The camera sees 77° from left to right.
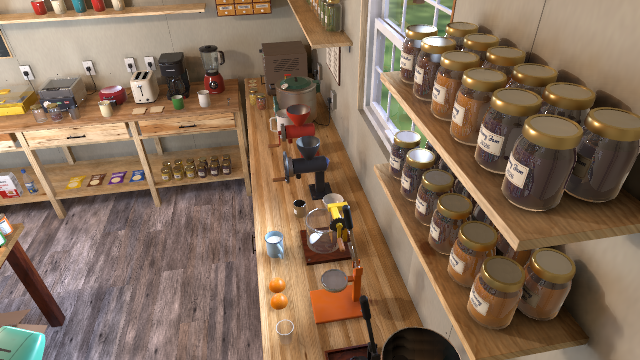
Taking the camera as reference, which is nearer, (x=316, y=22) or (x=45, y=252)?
(x=316, y=22)

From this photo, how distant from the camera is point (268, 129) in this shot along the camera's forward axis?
287.9 centimetres

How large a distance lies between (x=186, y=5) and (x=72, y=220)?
2.054m

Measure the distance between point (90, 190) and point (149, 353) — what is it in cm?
166.9

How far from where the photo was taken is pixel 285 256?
74.00 inches

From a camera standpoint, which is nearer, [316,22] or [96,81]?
[316,22]

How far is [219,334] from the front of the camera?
2568mm

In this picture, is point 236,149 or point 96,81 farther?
point 236,149

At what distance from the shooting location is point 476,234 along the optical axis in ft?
2.546

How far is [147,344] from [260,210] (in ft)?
3.944

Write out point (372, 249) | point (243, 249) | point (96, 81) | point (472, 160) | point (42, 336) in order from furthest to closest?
point (96, 81) → point (243, 249) → point (372, 249) → point (42, 336) → point (472, 160)

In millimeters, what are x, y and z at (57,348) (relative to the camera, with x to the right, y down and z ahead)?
(-1623, 1042, 2508)

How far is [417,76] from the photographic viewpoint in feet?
2.862

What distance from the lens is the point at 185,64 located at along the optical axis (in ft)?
10.975

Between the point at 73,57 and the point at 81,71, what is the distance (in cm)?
12.3

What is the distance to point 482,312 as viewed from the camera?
72.5 centimetres

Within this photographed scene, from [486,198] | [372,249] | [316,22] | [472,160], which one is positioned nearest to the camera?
[486,198]

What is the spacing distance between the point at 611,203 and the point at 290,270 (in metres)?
1.389

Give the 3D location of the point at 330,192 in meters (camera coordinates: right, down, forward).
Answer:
(0.058, 0.069, 2.250)

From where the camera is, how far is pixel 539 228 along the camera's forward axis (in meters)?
0.552

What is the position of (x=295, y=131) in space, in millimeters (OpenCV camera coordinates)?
(-146, -289, 2417)

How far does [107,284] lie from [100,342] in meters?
0.485

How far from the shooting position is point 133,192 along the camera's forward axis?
3.801 meters
